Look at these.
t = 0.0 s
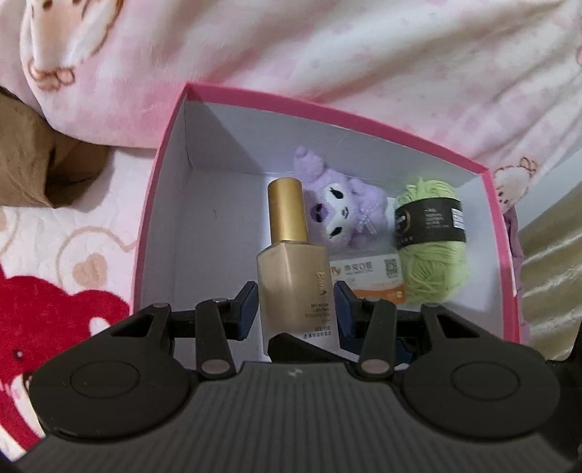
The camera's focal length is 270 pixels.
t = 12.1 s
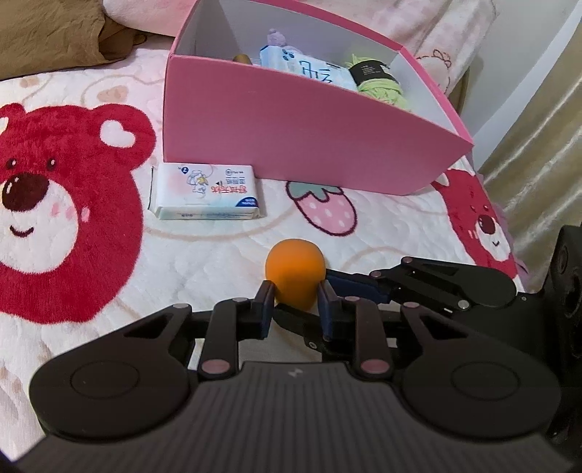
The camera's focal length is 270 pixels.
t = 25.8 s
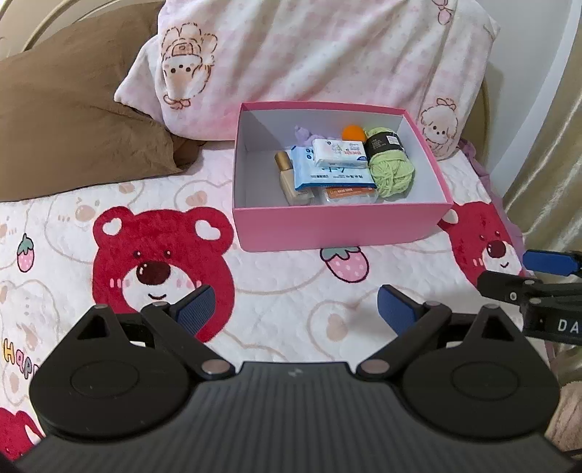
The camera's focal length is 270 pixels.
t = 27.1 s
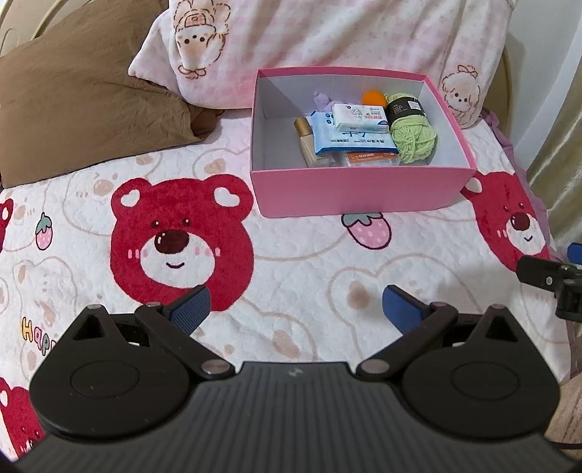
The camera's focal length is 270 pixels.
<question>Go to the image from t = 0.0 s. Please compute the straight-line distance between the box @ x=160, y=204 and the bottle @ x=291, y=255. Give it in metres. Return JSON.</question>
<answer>{"value_m": 0.078}</answer>
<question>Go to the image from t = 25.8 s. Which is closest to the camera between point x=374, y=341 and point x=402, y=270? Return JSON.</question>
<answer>{"value": "point x=374, y=341"}</answer>
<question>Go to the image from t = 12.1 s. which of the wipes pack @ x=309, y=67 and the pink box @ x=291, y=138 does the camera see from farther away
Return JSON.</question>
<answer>{"value": "wipes pack"}</answer>
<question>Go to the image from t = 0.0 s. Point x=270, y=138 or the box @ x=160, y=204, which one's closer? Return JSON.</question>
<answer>{"value": "box @ x=160, y=204"}</answer>
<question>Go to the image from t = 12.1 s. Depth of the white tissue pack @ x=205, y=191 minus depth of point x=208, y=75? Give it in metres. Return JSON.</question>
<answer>{"value_m": 0.056}</answer>
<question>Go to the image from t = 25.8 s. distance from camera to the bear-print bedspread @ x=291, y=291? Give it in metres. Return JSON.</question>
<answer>{"value_m": 0.350}</answer>
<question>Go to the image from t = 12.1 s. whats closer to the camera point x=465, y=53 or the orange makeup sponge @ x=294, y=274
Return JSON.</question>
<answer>{"value": "orange makeup sponge @ x=294, y=274"}</answer>
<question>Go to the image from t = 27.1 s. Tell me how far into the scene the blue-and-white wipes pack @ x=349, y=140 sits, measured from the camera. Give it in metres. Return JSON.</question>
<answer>{"value_m": 0.366}</answer>
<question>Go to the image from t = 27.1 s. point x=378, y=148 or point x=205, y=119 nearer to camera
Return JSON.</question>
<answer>{"value": "point x=378, y=148"}</answer>
